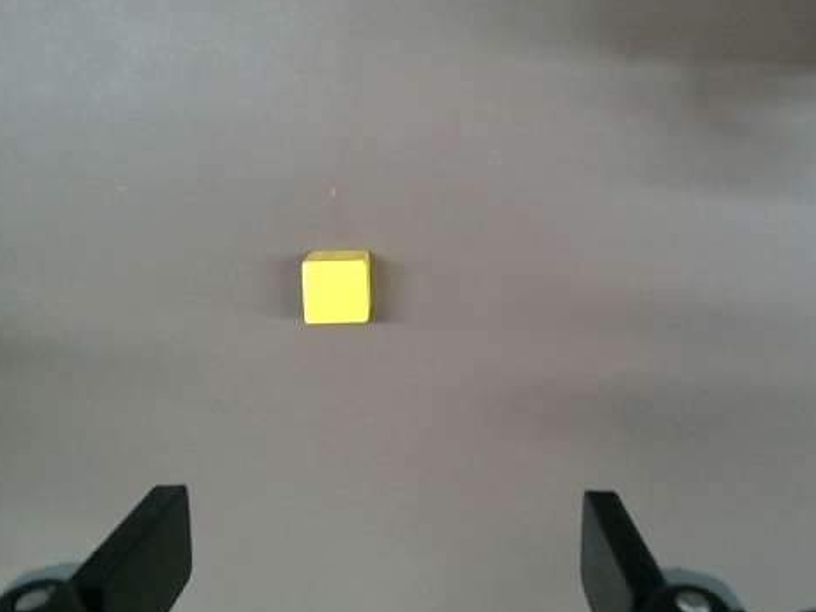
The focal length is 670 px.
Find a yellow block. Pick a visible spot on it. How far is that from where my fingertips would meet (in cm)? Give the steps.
Where the fingertips would meet: pixel (392, 507), depth ≈ 16.4 cm
Yellow block: pixel (334, 274), depth ≈ 51.2 cm
Ahead = object depth - fingertip depth = 51.2 - 16.4 = 34.8 cm
Right of the fingertips ≈ -6.7 cm
Down from the fingertips ≈ -5.2 cm
Total distance = √(ahead² + right² + down²) = √(34.8² + (-6.7)² + (-5.2)²) = 35.8 cm
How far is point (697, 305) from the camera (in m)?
0.574
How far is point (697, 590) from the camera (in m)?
0.106
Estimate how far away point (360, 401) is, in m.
0.586
